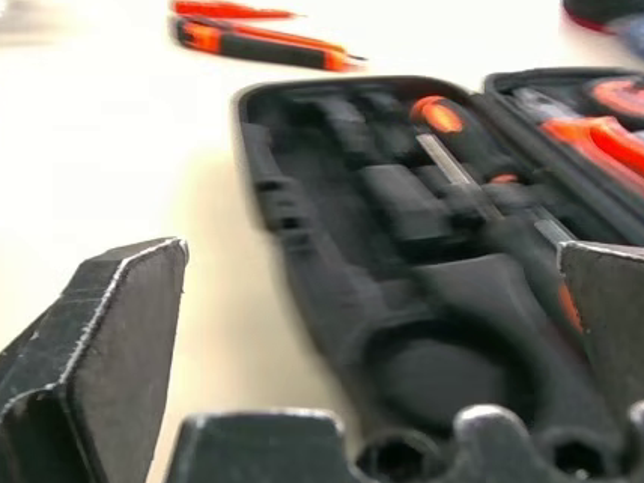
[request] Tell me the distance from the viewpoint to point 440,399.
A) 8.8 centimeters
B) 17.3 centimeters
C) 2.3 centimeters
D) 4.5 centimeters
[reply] B
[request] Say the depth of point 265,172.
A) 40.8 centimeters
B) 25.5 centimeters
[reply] B
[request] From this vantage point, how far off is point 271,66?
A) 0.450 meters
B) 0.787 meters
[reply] A
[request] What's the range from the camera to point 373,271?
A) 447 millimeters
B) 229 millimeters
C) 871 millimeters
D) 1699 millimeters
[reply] B
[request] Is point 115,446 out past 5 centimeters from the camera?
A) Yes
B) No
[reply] A
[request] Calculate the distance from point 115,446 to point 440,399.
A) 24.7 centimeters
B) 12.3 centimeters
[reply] B
